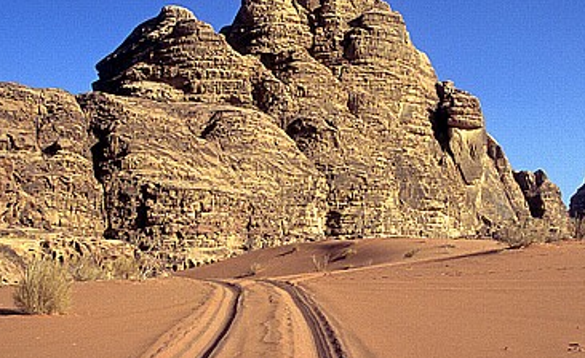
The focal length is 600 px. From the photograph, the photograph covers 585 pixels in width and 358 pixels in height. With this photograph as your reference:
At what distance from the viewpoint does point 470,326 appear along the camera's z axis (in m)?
7.19

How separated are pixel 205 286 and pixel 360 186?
857 inches

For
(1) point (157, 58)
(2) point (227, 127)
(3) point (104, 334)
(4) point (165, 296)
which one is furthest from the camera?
(1) point (157, 58)

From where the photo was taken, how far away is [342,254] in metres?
25.2

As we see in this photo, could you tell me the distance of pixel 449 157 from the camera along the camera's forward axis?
46.4 m

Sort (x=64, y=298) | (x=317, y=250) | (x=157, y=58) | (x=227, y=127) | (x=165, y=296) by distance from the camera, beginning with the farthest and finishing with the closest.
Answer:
(x=157, y=58) → (x=227, y=127) → (x=317, y=250) → (x=165, y=296) → (x=64, y=298)

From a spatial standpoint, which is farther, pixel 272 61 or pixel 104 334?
pixel 272 61

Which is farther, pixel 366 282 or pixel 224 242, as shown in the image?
pixel 224 242

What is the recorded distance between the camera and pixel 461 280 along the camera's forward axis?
12.2 metres

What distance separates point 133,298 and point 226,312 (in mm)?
2263

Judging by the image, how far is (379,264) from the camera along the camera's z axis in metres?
21.0

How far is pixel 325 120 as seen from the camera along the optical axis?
1513 inches

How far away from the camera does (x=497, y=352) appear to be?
5.70 meters

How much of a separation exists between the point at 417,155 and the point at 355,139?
5.78 metres

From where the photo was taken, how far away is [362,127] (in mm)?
41388

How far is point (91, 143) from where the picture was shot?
97.6 feet

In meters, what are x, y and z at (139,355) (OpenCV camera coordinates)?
(-1.49, 1.74, 6.09)

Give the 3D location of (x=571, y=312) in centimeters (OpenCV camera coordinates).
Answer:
(363, 174, 749)

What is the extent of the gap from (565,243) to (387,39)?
3170 cm

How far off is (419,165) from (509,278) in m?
31.5

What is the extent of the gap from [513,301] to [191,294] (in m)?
6.59

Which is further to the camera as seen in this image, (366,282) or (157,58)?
(157,58)

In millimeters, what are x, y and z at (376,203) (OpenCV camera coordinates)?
(5139, 1499, 36208)
